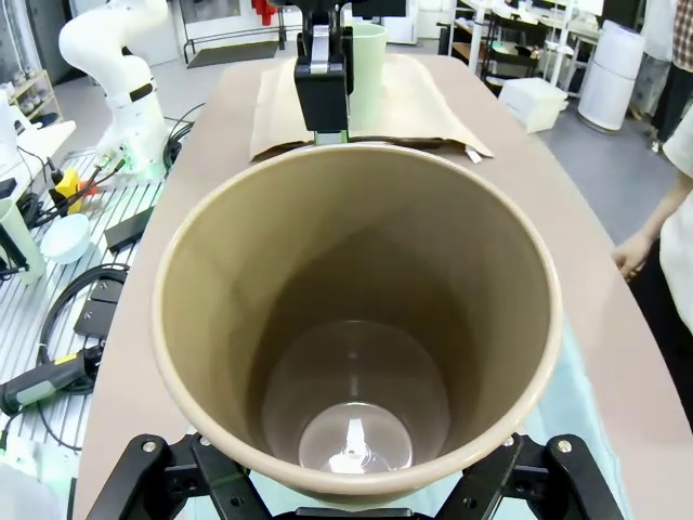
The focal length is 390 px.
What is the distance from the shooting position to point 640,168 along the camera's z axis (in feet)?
7.144

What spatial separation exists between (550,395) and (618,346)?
118 millimetres

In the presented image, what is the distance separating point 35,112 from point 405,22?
347.5 cm

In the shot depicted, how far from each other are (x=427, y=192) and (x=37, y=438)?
0.607 m

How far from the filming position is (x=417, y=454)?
0.153 meters

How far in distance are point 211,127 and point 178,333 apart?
25.23 inches

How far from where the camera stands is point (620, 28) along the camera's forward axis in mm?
1866

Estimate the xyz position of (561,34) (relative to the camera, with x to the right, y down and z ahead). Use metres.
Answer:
(1.623, -1.820, 2.355)

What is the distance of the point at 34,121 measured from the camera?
229.0 centimetres

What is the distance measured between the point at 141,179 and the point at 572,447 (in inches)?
35.26

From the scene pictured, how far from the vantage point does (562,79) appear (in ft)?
8.831

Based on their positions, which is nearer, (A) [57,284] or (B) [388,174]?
(B) [388,174]

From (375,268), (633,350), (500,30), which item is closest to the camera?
(375,268)

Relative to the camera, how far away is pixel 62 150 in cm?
234.4

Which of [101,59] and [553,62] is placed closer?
[101,59]

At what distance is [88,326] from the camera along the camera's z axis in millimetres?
514

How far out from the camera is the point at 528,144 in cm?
58.2

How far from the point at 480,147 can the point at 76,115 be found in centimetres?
367.3

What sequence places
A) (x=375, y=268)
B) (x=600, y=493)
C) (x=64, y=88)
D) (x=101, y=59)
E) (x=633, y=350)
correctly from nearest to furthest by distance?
1. (x=600, y=493)
2. (x=375, y=268)
3. (x=633, y=350)
4. (x=101, y=59)
5. (x=64, y=88)

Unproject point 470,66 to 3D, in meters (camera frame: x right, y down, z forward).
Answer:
(0.932, -1.590, 2.713)

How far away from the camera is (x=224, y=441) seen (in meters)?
0.060

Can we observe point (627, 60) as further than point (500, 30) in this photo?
No

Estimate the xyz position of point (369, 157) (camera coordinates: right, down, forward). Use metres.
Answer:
(0.006, -0.034, 0.118)
